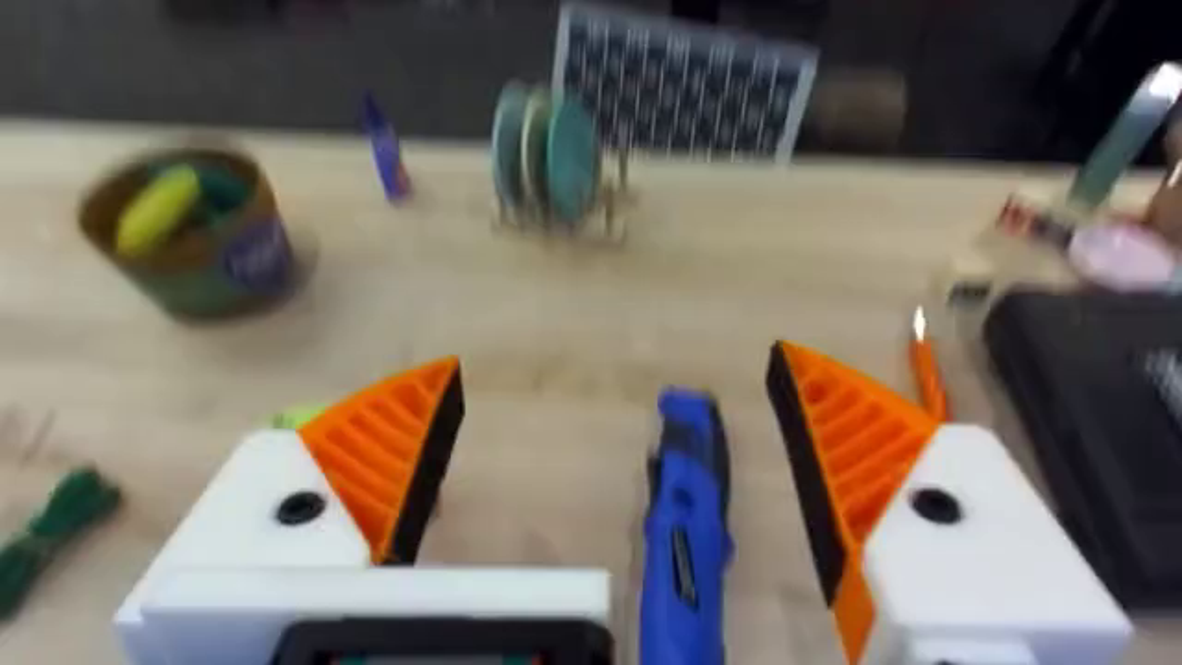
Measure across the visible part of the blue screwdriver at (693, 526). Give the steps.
Actual size ≈ 5.3 cm
Edges: (643, 524), (728, 529)
Size in pixels = √((728 - 643)² + (529 - 524)²) = 85 px
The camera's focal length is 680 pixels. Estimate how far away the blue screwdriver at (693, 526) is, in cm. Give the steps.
Depth = focal length × actual size / size in pixels = 680 × 5.3 / 85 = 42.4 cm
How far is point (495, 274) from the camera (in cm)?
60.7
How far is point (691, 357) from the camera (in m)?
0.54
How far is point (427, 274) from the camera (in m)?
0.61
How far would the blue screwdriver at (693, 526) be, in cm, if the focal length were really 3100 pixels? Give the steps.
Depth = focal length × actual size / size in pixels = 3100 × 5.3 / 85 = 193.3 cm
